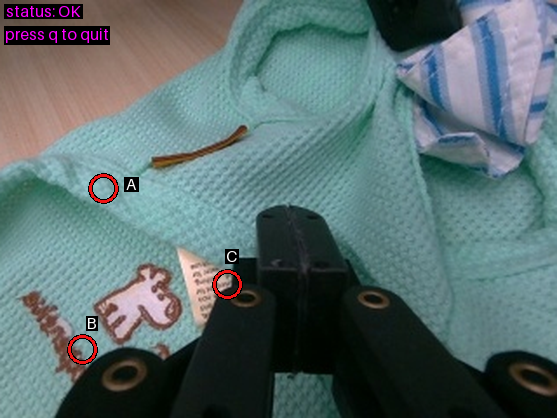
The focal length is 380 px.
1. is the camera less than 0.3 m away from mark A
Yes.
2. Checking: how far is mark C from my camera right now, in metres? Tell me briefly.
It's roughly 0.095 m from the lens.
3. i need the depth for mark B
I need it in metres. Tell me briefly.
That's 0.106 m.
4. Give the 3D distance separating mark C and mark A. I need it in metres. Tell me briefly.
That's roughly 0.049 m.
